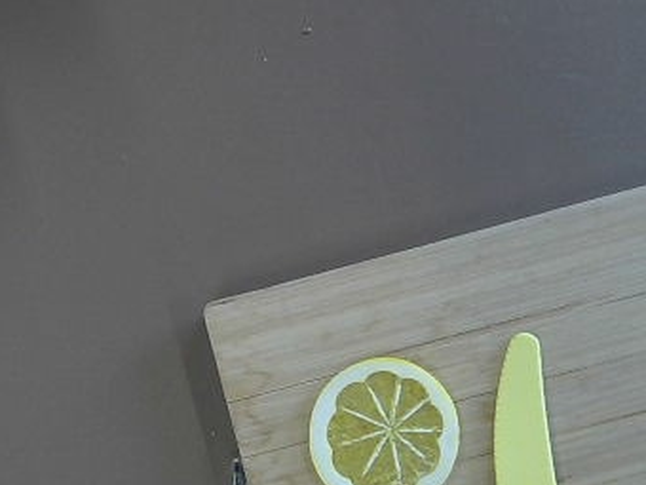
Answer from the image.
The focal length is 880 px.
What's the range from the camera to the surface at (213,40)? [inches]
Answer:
Somewhere near 15.0 in.
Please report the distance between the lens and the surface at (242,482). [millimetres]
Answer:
336 mm from the camera.
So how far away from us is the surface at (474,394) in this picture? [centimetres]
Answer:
Maybe 34.5 cm.
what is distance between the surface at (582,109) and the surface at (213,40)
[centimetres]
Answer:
It's about 15.8 cm.
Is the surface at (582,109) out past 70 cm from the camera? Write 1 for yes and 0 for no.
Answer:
0
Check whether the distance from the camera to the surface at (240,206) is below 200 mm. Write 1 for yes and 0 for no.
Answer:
0
